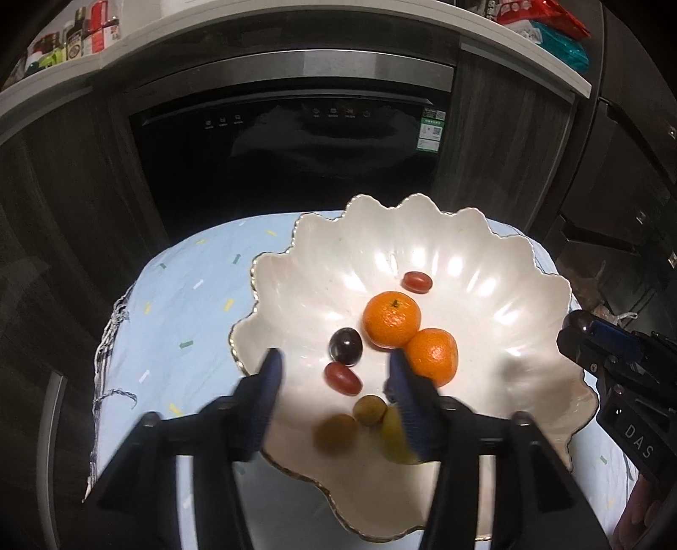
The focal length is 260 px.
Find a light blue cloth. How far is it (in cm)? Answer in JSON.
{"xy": [198, 305], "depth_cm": 23.0}
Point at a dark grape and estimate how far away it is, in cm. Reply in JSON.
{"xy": [346, 345], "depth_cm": 18.3}
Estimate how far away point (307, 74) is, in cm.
29.9
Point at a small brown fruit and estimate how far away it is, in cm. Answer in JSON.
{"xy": [336, 432], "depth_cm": 15.3}
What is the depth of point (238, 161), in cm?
40.8
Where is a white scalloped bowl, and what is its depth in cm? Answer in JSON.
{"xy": [520, 296], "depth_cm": 21.0}
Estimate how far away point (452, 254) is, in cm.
24.7
